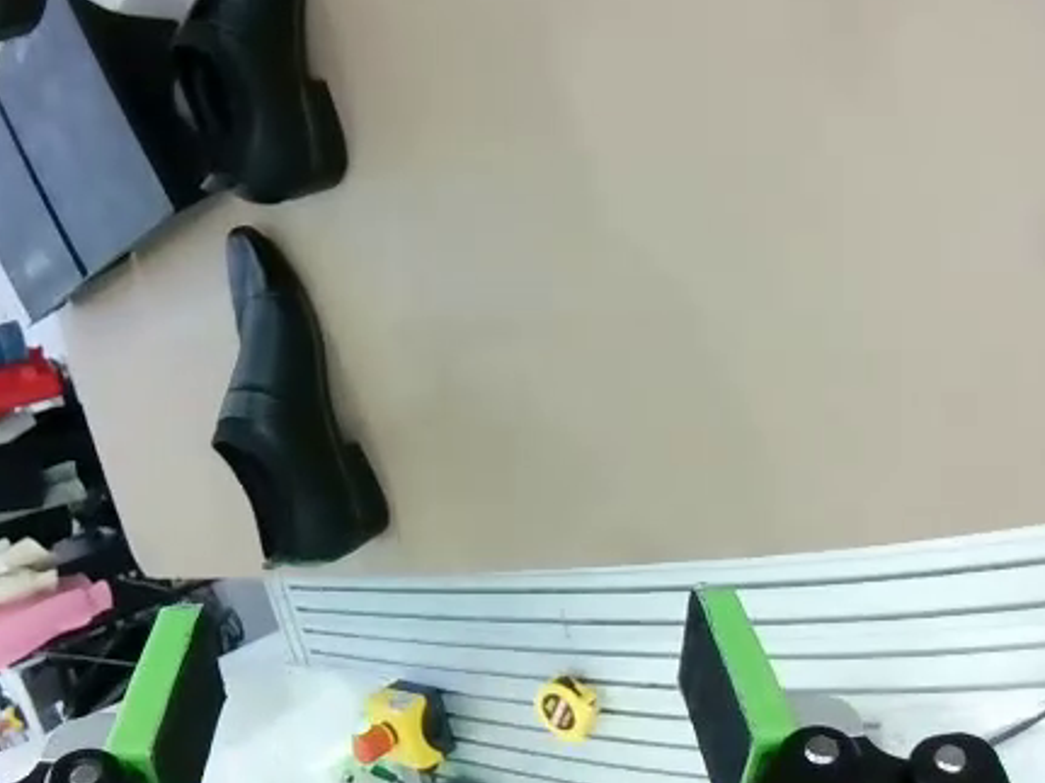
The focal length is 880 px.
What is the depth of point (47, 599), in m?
1.80
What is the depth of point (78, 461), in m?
1.90
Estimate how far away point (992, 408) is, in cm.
34.0
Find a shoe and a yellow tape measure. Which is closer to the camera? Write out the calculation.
Shoe: at (309, 481), depth: about 64.0 cm
Yellow tape measure: at (568, 706), depth: about 75.3 cm
Comparison: 64.0 < 75.3
Closer to the camera: shoe
